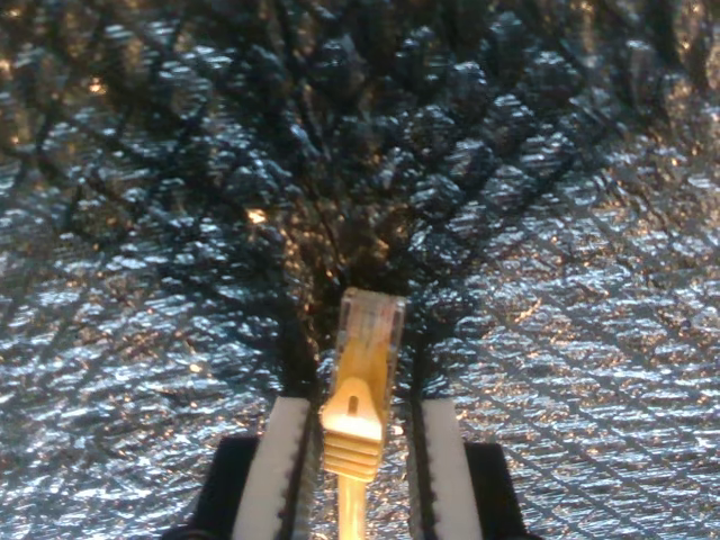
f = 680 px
In this picture, how far from the camera is the spot at pixel (21, 518)?
144 mm.
In this picture, how far from the camera is the spot at pixel (423, 106)?
103 mm.
In this picture, how far from the camera is the spot at pixel (493, 300)?
124 mm.
In this picture, how far from the camera is the spot at pixel (14, 19)?
91 mm.
In this picture, how far from the camera is the spot at pixel (72, 74)?
96 mm.
In this picture, how far from the camera is the spot at pixel (169, 65)?
97 mm.
From where this photo was taken, how far away is the spot at pixel (30, 477)?
138 mm.
Any idea how far the spot at pixel (423, 106) is from the spot at pixel (169, 65)?
37 mm.
